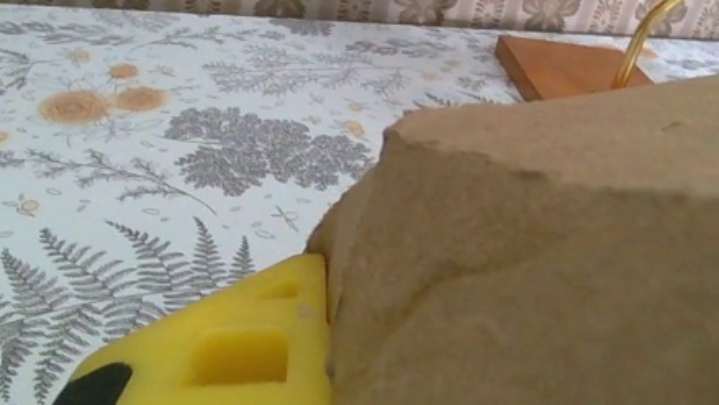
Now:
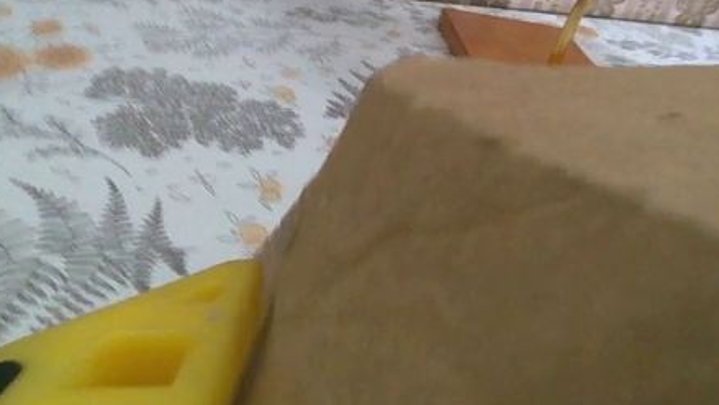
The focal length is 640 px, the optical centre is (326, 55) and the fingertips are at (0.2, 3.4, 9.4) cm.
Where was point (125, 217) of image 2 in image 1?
[216, 256]
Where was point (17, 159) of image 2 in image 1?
[110, 202]
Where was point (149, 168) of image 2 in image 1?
[233, 206]
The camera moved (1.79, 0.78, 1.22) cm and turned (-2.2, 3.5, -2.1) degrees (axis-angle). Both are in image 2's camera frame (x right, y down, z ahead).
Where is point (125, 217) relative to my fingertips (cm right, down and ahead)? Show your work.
Same point in image 1: (216, 256)
Lens distortion: small
With the camera's turn undone = (216, 256) rotated by (2.2, -3.5, 2.1) degrees = (170, 227)
Disparity in x = 170 - 125 = 45 px
Pixels from centre = 170 - 326 = -156 px
Depth = (focal length * move right - pixels from centre * move ahead) / disparity = (640 * 1.79 - (-156) * 1.22) / 45 = (1145.6 - (-190.32)) / 45 = 1335.92 / 45 = 29.7 cm
Right of the camera = (x - centre x) * depth / focal length = (125 - 326) * 29.7 / 640 = -9.3 cm
Down from the camera = (y - centre y) * depth / focal length = (217 - 55) * 29.7 / 640 = 7.5 cm
From the fingertips = (right, down, depth) - fingertips = (-9.3, 7.5, 29.7) - (0.2, 3.4, 9.4) = (-9.5, 4.1, 20.3) cm
Between the fingers? no
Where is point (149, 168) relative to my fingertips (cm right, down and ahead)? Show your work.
Same point in image 1: (233, 206)
Lens distortion: small
With the camera's turn undone = (233, 206) rotated by (2.2, -3.5, 2.1) degrees = (189, 178)
Disparity in x = 189 - 149 = 40 px
Pixels from centre = 189 - 326 = -137 px
Depth = (focal length * move right - pixels from centre * move ahead) / disparity = (640 * 1.79 - (-137) * 1.22) / 40 = (1145.6 - (-167.14)) / 40 = 1312.74 / 40 = 32.8 cm
Right of the camera = (x - centre x) * depth / focal length = (149 - 326) * 32.8 / 640 = -9.1 cm
Down from the camera = (y - centre y) * depth / focal length = (168 - 55) * 32.8 / 640 = 5.8 cm
From the fingertips = (right, down, depth) - fingertips = (-9.1, 5.8, 32.8) - (0.2, 3.4, 9.4) = (-9.3, 2.4, 23.4) cm
Between the fingers? no
